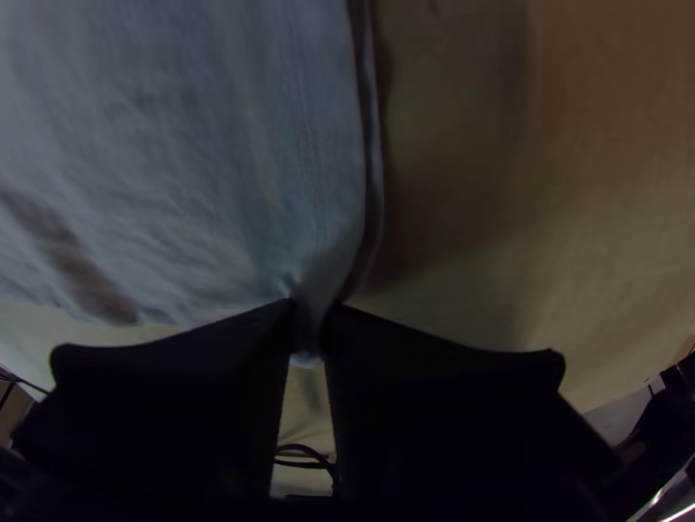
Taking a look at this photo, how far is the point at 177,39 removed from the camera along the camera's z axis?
0.218ft

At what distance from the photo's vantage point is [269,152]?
0.090 m

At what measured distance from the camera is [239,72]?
0.245 feet

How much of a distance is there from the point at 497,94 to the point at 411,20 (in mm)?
32

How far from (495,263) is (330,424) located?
15.5cm

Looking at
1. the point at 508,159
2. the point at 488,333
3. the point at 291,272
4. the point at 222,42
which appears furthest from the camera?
the point at 488,333

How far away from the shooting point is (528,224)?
0.106 m

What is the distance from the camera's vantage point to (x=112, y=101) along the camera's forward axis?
2.98 inches

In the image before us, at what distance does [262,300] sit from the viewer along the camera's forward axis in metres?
0.127

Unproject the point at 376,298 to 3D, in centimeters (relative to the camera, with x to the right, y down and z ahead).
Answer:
(1.1, 1.4, 12.7)

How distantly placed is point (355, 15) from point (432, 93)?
29 millimetres

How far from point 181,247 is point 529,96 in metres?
0.129

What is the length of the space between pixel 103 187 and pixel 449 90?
0.394 feet

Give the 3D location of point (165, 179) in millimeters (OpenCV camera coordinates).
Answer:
(-59, -26, 95)

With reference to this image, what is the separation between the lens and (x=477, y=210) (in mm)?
103

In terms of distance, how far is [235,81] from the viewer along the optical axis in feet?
0.250

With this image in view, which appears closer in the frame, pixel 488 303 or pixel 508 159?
pixel 508 159

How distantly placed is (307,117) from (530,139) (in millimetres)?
68

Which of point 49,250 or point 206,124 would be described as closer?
point 206,124

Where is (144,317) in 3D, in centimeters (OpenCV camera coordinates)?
(-9.7, 3.1, 13.9)

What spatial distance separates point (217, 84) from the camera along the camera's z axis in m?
0.076

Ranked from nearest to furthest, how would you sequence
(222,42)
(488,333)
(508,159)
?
(222,42) → (508,159) → (488,333)

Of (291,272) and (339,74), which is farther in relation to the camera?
(291,272)
